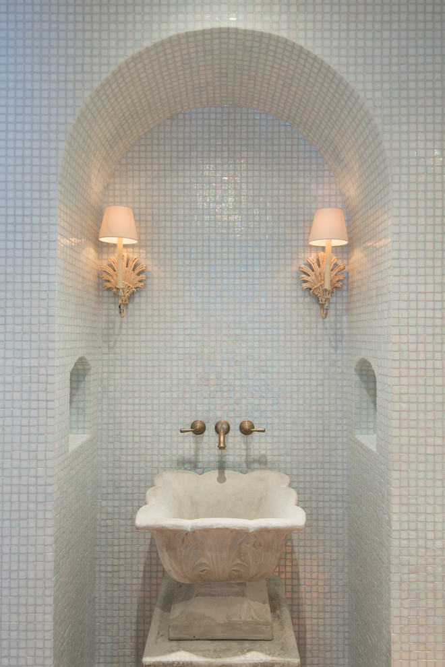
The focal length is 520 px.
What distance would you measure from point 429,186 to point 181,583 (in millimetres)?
1732

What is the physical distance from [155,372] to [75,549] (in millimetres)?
825

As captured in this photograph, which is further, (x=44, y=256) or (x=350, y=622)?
(x=350, y=622)

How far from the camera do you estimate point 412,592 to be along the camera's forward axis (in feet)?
6.01

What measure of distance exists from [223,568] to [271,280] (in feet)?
4.25

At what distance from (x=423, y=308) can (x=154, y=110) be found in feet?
4.74

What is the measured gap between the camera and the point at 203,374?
2451 millimetres

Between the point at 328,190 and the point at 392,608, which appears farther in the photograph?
the point at 328,190

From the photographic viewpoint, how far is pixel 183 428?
2402mm

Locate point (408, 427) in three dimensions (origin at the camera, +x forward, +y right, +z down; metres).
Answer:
(1.84, 0.66, 0.34)

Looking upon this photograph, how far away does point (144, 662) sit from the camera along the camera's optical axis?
1.76 metres

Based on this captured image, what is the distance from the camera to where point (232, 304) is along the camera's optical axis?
2.46m

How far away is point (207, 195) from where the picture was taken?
8.09 ft

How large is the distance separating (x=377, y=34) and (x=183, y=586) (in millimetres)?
2182

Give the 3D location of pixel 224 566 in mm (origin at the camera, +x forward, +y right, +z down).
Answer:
(1722, 6, 777)

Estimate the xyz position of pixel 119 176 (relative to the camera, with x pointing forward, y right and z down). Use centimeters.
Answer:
(246, -49, -75)

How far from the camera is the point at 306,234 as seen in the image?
2469 mm

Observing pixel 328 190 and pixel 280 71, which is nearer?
pixel 280 71

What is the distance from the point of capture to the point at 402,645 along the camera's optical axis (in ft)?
5.98

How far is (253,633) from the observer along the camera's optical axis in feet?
6.04

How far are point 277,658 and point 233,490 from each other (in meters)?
0.66
